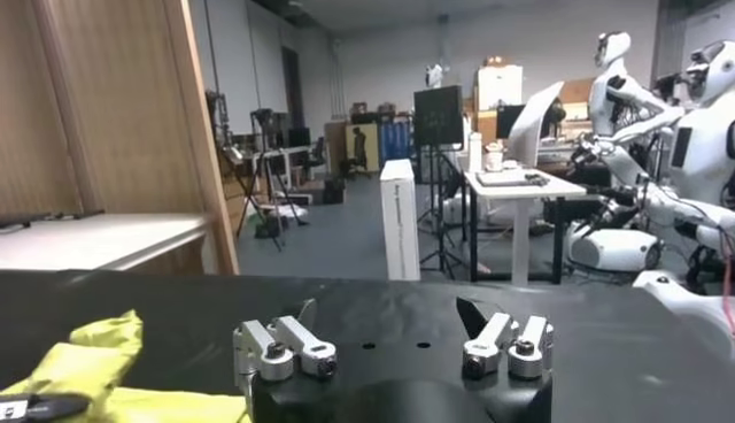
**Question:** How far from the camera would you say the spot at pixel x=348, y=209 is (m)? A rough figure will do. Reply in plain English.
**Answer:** From the viewpoint of this photo, the spot at pixel x=348, y=209 is 4.92 m away.

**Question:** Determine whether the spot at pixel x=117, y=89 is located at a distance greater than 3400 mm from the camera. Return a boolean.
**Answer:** false

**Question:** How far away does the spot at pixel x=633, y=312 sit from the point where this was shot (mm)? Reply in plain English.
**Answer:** Looking through the camera, the spot at pixel x=633, y=312 is about 518 mm away.

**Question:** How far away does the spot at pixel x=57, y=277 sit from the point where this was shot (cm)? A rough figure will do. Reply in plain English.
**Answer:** Along the camera's viewing axis, the spot at pixel x=57, y=277 is 81 cm out.

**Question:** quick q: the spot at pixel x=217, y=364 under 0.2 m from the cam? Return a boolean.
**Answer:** false

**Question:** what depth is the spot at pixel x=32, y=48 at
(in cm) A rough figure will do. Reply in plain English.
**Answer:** Measured from the camera, the spot at pixel x=32, y=48 is 182 cm away.

